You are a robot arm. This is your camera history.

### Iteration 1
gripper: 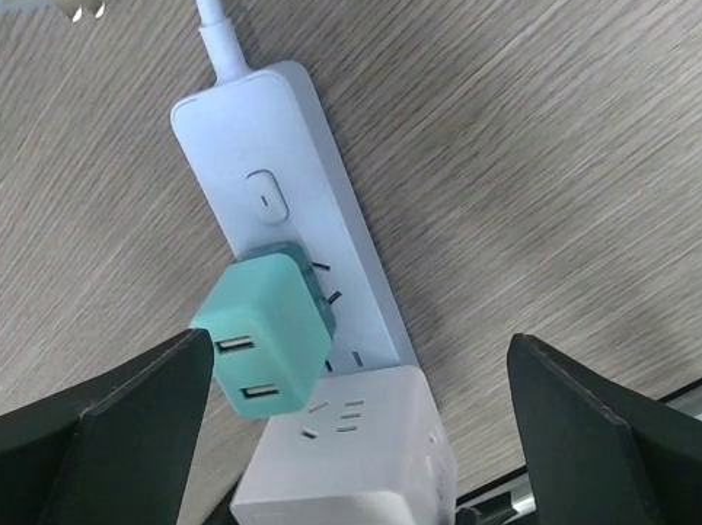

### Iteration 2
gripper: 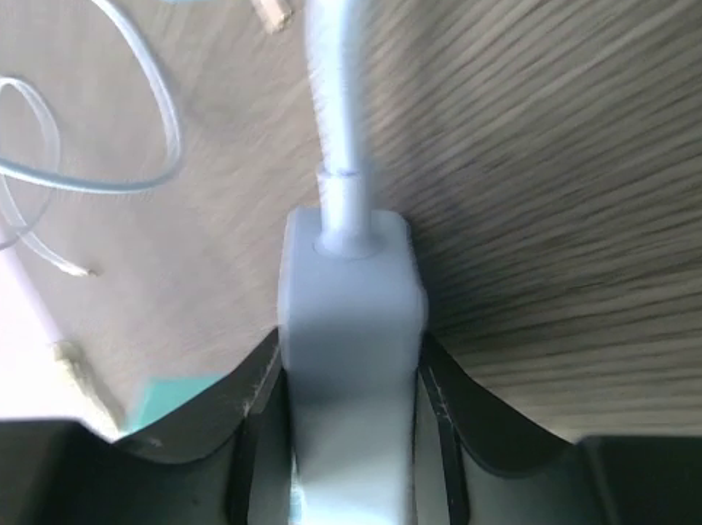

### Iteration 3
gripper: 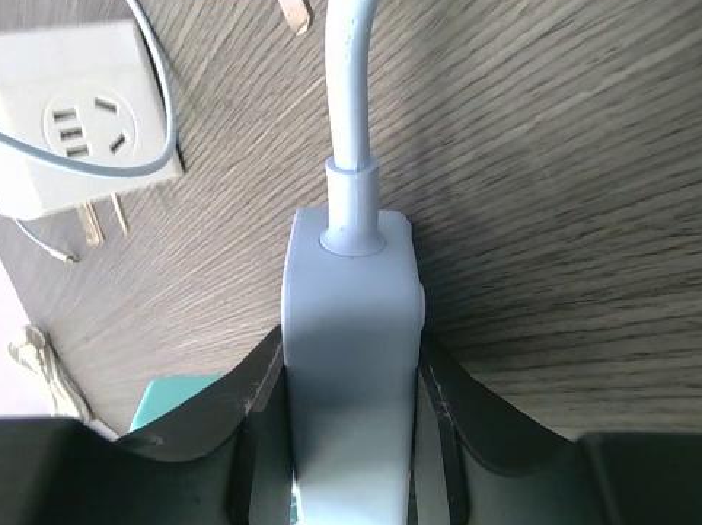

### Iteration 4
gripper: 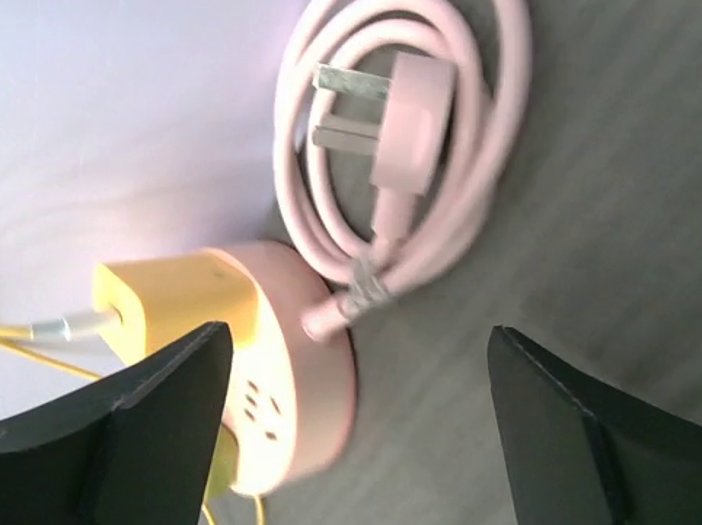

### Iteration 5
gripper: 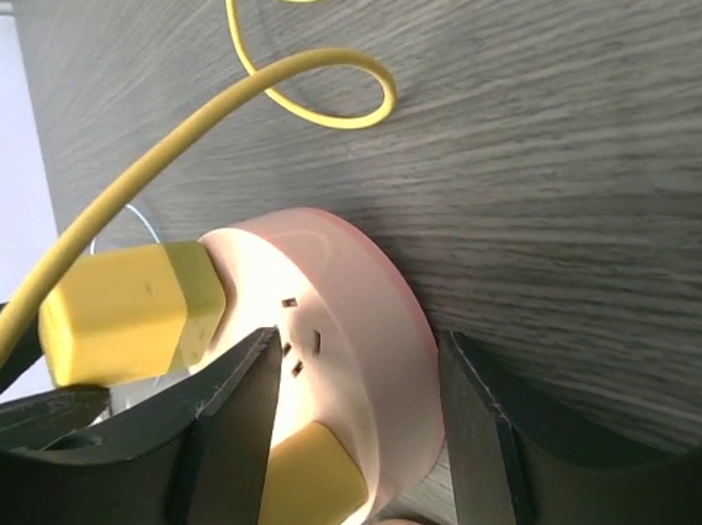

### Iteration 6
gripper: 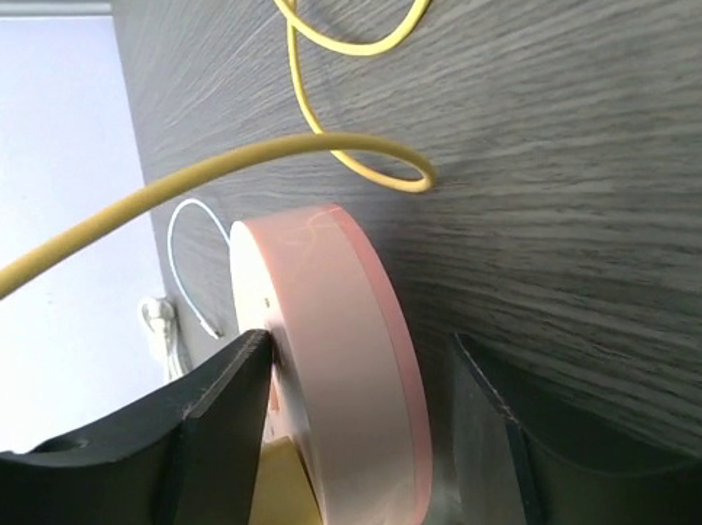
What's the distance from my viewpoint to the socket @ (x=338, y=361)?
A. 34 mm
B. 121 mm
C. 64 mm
B
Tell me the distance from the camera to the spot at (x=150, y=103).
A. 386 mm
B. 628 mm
B
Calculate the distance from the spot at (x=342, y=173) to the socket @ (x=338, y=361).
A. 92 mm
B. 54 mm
A
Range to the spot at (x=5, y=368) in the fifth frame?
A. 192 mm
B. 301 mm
A
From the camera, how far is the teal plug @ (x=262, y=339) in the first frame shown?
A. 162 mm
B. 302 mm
A
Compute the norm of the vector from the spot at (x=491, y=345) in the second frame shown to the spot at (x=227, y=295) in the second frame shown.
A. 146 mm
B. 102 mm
A
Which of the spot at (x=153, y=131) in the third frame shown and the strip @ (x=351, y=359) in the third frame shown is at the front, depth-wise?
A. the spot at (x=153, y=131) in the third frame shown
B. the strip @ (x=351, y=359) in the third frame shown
B
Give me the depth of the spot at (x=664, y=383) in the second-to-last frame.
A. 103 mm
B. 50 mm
A
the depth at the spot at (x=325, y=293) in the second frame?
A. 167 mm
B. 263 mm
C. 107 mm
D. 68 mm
C
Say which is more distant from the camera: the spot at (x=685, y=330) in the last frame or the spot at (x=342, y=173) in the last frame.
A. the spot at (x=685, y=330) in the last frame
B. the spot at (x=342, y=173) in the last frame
B
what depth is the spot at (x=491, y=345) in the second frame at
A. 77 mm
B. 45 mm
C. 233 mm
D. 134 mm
D
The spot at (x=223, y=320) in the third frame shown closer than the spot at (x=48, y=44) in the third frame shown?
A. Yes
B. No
B
